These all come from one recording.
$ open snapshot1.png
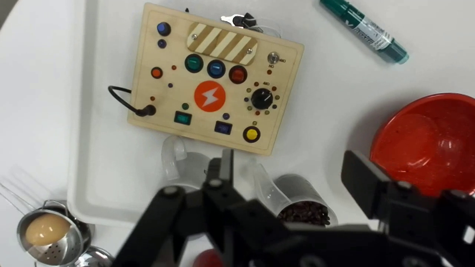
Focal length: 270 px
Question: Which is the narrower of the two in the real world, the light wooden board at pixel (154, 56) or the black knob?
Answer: The black knob

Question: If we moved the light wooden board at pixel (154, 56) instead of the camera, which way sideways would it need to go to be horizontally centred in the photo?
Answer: Right

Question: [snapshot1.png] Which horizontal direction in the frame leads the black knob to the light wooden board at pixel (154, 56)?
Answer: Left

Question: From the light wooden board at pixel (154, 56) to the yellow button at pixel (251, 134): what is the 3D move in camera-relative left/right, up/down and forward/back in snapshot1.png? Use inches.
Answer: Right: 4.7 in; down: 3.7 in; forward: 1.0 in

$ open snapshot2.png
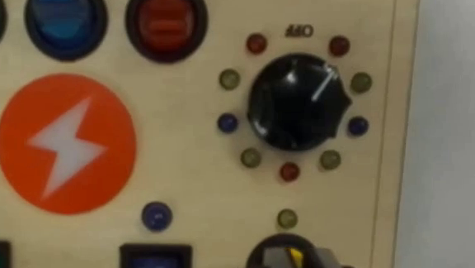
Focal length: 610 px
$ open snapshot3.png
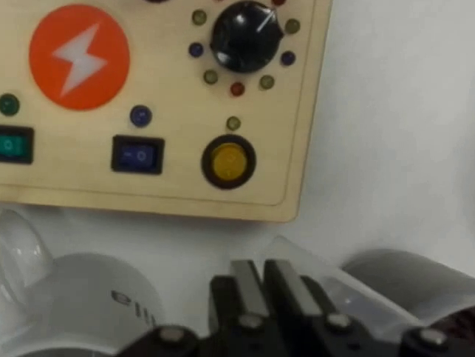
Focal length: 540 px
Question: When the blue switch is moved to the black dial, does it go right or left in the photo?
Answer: Right

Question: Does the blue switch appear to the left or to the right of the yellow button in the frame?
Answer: Left

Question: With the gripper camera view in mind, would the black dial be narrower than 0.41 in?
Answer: No

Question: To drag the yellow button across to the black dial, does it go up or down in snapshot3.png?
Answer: Up

